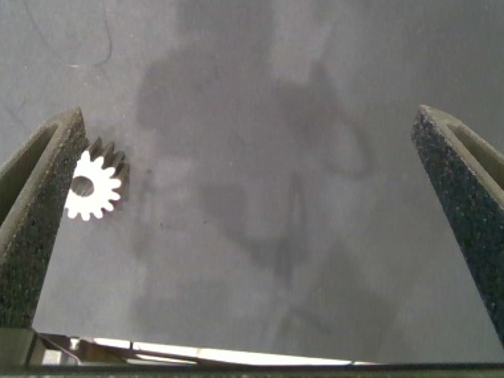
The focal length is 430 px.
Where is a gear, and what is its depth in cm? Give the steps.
Pixel: (101, 174)
Endpoints: (88, 219), (111, 143)
Span in pixels = sqrt((111 - 88)^2 + (219 - 143)^2) = 79 px
Real span ≈ 5.4 cm
Distance from the camera = focal length * real span / span in pixels = 430 * 5.4 / 79 = 29.4 cm
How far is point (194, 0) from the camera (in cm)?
27.0
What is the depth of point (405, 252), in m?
0.326
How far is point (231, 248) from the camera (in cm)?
32.8
